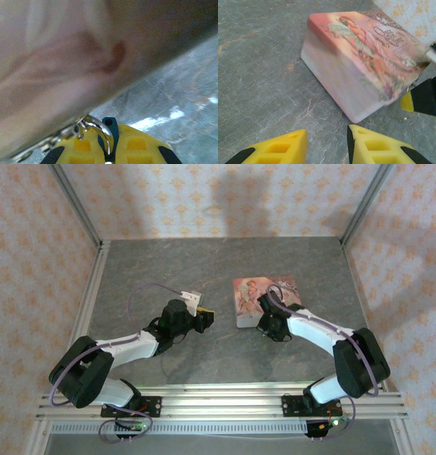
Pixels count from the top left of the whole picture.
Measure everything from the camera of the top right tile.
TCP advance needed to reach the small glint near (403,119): 0.157 metres
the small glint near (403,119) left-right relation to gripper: right
